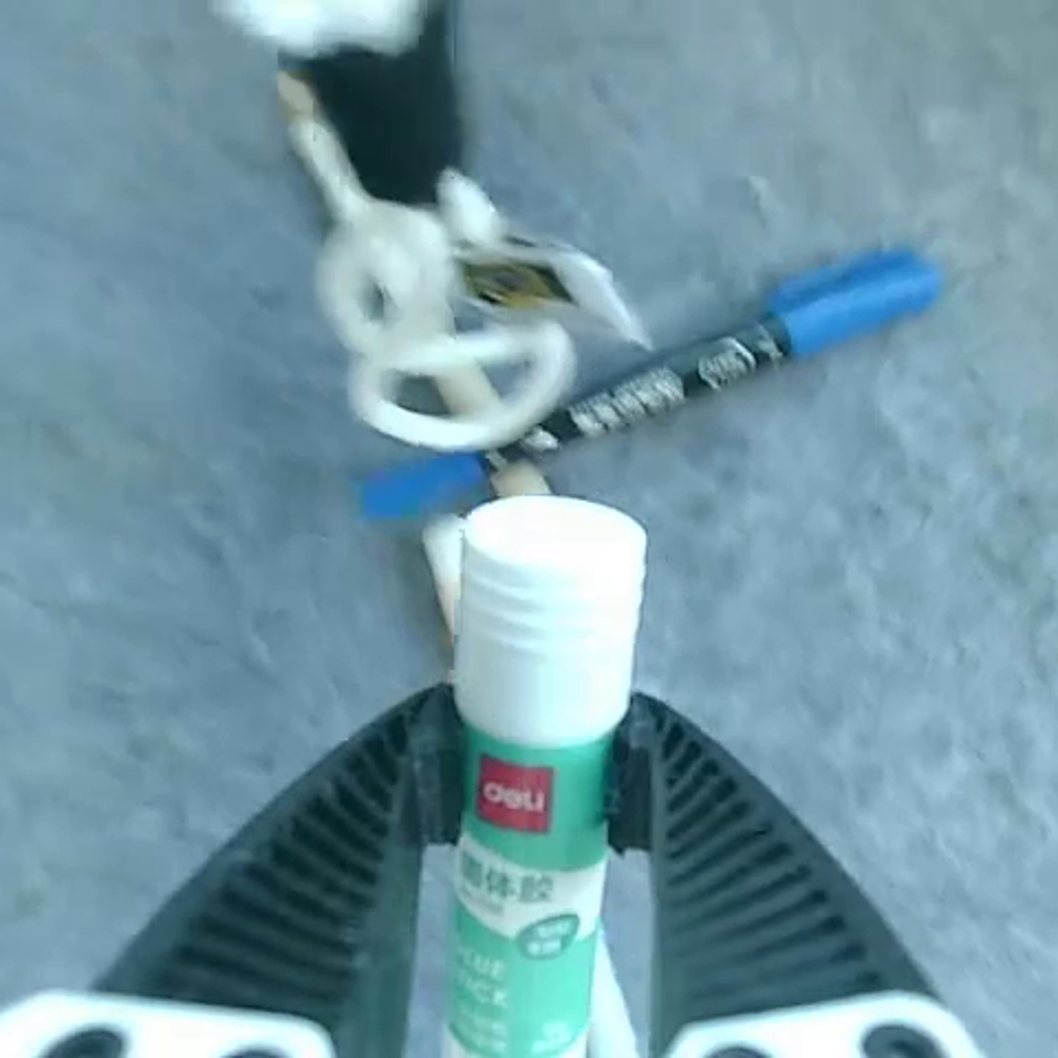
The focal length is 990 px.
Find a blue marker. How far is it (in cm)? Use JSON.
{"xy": [675, 382], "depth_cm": 23.4}
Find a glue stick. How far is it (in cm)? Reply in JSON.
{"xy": [549, 629], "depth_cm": 10.9}
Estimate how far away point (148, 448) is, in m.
0.240
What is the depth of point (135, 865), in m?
0.230
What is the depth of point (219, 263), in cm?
24.4
